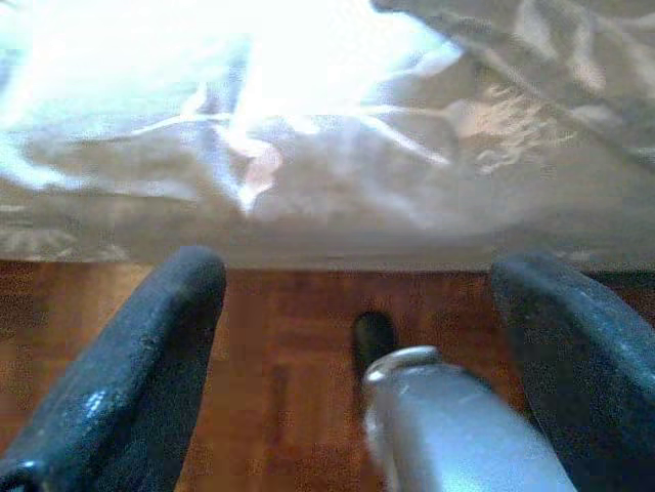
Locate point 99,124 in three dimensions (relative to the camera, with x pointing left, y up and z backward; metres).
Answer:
(0.142, 0.076, -0.254)

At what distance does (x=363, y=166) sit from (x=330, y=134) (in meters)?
0.027

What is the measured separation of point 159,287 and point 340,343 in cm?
62.2

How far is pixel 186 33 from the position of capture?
249 mm

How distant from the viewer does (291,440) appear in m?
0.667

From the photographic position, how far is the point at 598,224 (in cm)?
24.8

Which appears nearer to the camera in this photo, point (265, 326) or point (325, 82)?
point (325, 82)

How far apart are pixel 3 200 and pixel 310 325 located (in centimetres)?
46.8

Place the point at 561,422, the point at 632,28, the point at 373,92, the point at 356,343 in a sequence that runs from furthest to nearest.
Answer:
1. the point at 356,343
2. the point at 373,92
3. the point at 632,28
4. the point at 561,422

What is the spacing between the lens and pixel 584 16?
0.183m

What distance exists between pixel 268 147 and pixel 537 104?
6.10 inches

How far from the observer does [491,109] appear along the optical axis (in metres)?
0.233

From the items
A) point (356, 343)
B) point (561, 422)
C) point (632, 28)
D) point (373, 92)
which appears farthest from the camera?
point (356, 343)

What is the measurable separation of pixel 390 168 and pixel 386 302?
458 millimetres

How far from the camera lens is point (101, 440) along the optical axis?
5.2 centimetres

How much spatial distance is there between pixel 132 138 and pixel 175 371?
22.6 centimetres

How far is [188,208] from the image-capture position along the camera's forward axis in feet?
0.901

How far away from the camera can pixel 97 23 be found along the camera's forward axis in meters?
0.254

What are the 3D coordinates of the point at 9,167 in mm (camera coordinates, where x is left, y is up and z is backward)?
(210, 52, -269)

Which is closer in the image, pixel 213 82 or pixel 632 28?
pixel 632 28

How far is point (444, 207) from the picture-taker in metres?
0.252

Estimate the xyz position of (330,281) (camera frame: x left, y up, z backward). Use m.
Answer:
(-0.004, -0.058, -0.681)
